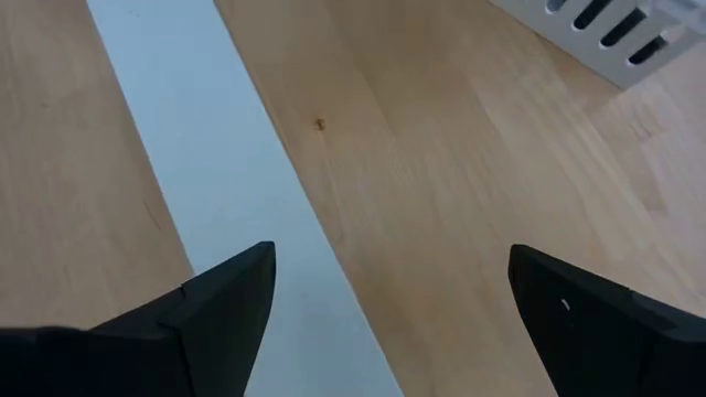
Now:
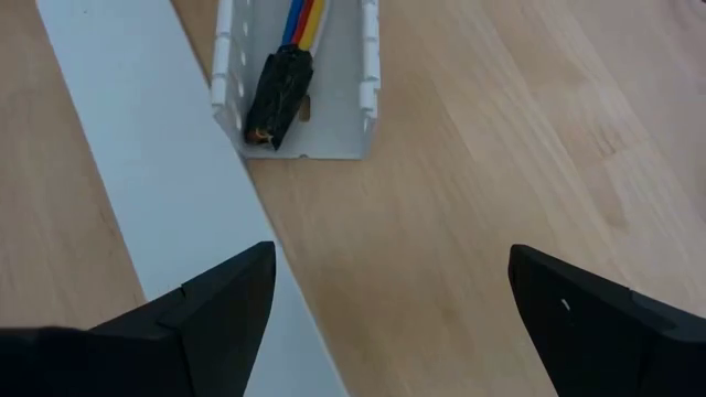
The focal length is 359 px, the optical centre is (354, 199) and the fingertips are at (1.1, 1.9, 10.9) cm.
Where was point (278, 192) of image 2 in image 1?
[316, 178]
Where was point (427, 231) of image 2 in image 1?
[463, 219]
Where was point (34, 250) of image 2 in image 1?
[87, 246]
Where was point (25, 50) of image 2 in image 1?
[79, 50]
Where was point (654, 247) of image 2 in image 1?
[696, 230]
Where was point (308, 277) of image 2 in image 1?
[351, 264]
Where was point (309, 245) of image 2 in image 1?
[348, 233]
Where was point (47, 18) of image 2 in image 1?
[98, 18]
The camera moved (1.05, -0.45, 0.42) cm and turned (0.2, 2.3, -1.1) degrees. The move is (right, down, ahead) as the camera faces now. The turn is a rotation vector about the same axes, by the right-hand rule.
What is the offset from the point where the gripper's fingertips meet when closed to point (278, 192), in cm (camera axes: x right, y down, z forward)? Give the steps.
Match in image 1: (316, 178)
Lens distortion: small
Without the rotation = (316, 178) rotated by (-0.2, -2.3, 1.1) degrees = (302, 178)
Parallax in x = 302 - 278 = 24 px
Pixels from centre = 302 - 354 = -52 px
Depth = (focal length · move right - pixels from centre · move ahead) / parallax = (359 · 1.05 - (-52) · 0.42) / 24 = (376.95 - (-21.84)) / 24 = 398.79 / 24 = 16.6 cm
Right of the camera = (x - centre x) · depth / focal length = (278 - 354) · 16.6 / 359 = -3.5 cm
Down from the camera = (y - centre y) · depth / focal length = (192 - 199) · 16.6 / 359 = -0.3 cm
Offset = (right, down, depth) - fingertips = (-3.5, -0.3, 16.6) - (1.1, 1.9, 10.9) = (-4.6, -2.2, 5.7) cm
Between the fingers? no
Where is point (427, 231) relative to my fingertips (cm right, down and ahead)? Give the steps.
Match in image 1: (463, 219)
Lens distortion: small
Without the rotation = (463, 219) rotated by (-0.2, -2.3, 1.1) degrees = (447, 222)
Parallax in x = 447 - 427 = 20 px
Pixels from centre = 447 - 354 = 93 px
Depth = (focal length · move right - pixels from centre · move ahead) / parallax = (359 · 1.05 - 93 · 0.42) / 20 = (376.95 - 39.06) / 20 = 337.89 / 20 = 16.9 cm
Right of the camera = (x - centre x) · depth / focal length = (427 - 354) · 16.9 / 359 = 3.4 cm
Down from the camera = (y - centre y) · depth / focal length = (231 - 199) · 16.9 / 359 = 1.5 cm
Offset = (right, down, depth) - fingertips = (3.4, 1.5, 16.9) - (1.1, 1.9, 10.9) = (2.3, -0.4, 6.0) cm
Between the fingers? no
